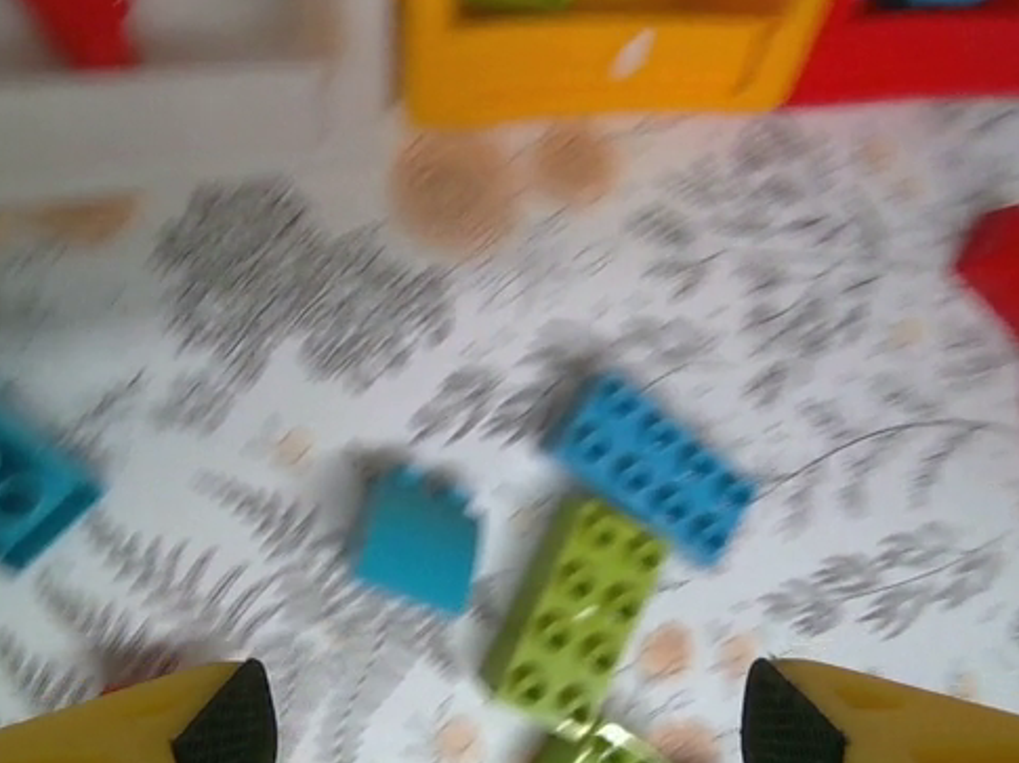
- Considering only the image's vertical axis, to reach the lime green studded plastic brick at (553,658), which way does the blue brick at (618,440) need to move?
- Down.
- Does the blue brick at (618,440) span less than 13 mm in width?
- No.
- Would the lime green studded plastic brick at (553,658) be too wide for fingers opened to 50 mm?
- No.
